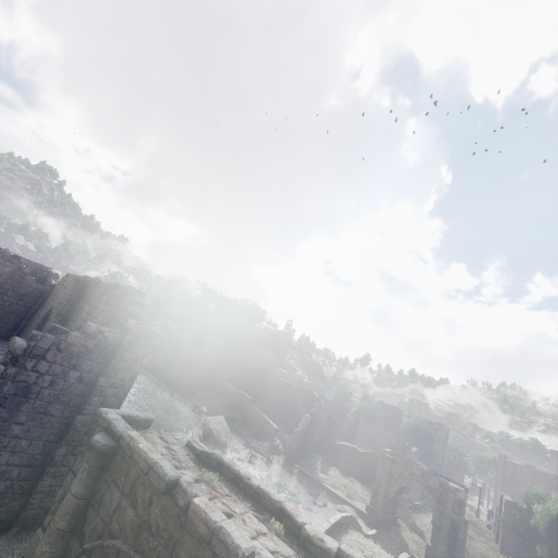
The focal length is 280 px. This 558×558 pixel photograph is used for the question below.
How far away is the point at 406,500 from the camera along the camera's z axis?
38781mm

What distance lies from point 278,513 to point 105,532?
3.62 meters

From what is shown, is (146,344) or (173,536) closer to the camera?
(173,536)

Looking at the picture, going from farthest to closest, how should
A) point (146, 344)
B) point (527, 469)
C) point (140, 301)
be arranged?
point (527, 469) → point (140, 301) → point (146, 344)

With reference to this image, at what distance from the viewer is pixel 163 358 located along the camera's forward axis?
164ft

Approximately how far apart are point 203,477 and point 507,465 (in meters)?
83.7

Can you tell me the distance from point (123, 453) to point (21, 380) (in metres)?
5.68

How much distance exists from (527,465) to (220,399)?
66063 mm

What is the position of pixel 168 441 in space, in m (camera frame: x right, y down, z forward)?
(-3.23, 4.76, 8.17)

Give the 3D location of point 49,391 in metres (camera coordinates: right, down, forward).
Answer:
(-8.09, 3.97, 9.82)

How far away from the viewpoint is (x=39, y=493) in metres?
9.59

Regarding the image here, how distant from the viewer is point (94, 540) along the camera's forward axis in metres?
5.83

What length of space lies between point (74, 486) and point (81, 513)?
0.61 meters

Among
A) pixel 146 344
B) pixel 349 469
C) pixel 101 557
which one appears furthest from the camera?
pixel 349 469

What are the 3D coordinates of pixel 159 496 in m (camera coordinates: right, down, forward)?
(-2.37, 4.30, 5.51)

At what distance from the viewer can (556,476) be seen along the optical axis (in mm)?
54438

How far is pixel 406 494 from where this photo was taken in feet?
142

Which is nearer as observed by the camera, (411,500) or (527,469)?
(411,500)

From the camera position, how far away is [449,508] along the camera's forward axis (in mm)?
24938

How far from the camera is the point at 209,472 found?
22.6 ft

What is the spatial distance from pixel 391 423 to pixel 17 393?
85.8 metres

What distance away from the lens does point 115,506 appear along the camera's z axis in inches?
235

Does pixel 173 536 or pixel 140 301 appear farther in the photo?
pixel 140 301
